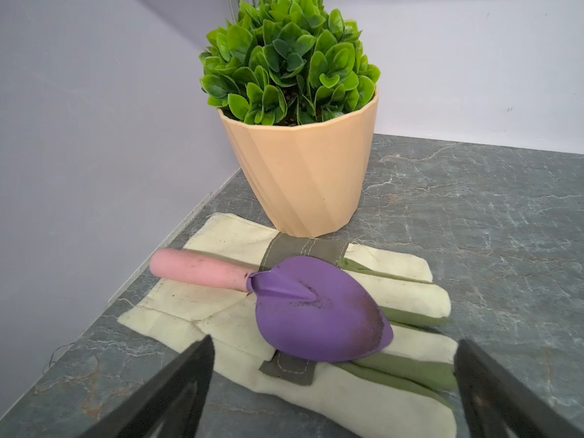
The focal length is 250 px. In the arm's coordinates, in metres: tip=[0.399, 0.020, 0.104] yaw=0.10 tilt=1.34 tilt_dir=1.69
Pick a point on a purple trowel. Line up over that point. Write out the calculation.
Purple trowel: pixel (322, 310)
Spot straight below the gripper: (332, 421)
Gap right in the picture ≈ -0.006 m
Gap up in the picture ≈ 0.055 m
Picture right, in the arm's axes = (cos(yaw), sin(yaw)) = (cos(0.10), sin(0.10)) = (0.995, 0.100)
Picture up, in the arm's axes = (-sin(yaw), cos(yaw)) = (-0.100, 0.995)
Move = gap right × picture right + gap up × picture up = -0.006 × (0.995, 0.100) + 0.055 × (-0.100, 0.995) = (-0.011, 0.054) m
Goal = tip + move = (0.399, 0.020) + (-0.011, 0.054) = (0.388, 0.074) m
Length of the move = √((-0.011)² + 0.054²) = 0.055 m
Lined up before moving (within 0.02 m)? 0.055 ≥ 0.02, so no
